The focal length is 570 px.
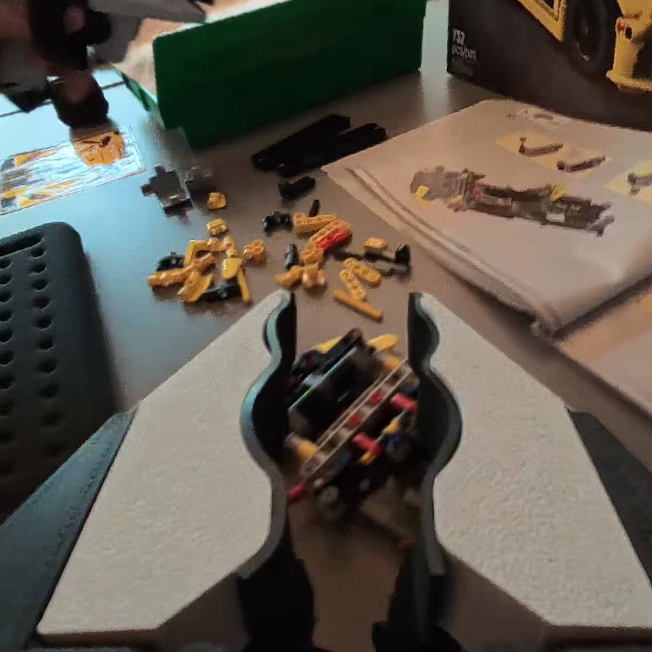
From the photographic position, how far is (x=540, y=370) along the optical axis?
0.30m

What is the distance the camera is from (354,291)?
365mm

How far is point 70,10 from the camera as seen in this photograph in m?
0.35

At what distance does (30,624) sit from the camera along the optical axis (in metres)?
0.06

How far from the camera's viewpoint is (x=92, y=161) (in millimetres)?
573

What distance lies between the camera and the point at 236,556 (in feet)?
0.23

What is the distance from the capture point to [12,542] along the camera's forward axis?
0.241 feet

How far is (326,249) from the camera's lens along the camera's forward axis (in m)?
0.41

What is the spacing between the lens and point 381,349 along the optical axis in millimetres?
317
